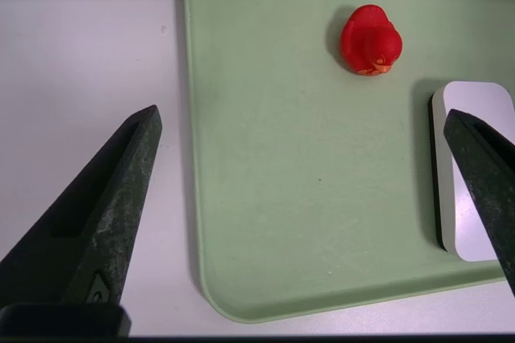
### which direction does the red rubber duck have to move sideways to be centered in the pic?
left

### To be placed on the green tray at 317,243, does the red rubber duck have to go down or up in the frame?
down

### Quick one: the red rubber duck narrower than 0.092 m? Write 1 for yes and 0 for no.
1

